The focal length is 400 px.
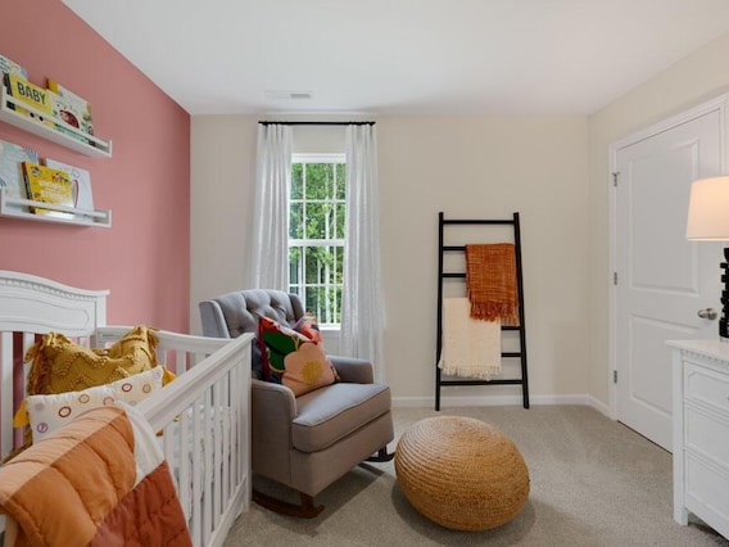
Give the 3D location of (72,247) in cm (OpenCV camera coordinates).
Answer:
(-141, -13, 193)

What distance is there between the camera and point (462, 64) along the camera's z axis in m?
2.43

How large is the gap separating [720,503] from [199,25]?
311 cm

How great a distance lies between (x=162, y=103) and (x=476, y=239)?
8.18 feet

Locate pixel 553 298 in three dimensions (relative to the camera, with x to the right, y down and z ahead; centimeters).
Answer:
(152, 20, 327)

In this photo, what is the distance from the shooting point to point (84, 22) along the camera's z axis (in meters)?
1.97

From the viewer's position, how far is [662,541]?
5.51 feet

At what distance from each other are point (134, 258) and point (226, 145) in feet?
4.00

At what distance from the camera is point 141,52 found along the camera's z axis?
2.27 meters

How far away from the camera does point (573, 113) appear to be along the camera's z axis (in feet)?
10.6

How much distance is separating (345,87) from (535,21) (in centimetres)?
121

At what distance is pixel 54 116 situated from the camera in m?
1.71

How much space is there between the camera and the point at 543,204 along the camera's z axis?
326 centimetres

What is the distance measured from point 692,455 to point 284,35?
8.98 ft

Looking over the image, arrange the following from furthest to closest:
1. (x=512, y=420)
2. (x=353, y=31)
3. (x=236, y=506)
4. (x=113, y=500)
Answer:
(x=512, y=420), (x=353, y=31), (x=236, y=506), (x=113, y=500)

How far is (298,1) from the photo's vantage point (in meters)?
1.85

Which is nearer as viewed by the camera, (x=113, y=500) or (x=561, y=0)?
(x=113, y=500)

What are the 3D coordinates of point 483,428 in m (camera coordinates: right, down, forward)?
(0.54, 0.71, 1.86)

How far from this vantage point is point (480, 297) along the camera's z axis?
3.11 m

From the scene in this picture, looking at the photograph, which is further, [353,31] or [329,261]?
[329,261]

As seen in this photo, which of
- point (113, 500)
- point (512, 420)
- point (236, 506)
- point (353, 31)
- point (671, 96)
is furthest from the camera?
point (512, 420)

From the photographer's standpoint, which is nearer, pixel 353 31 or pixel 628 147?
pixel 353 31

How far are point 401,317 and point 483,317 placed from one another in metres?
0.63
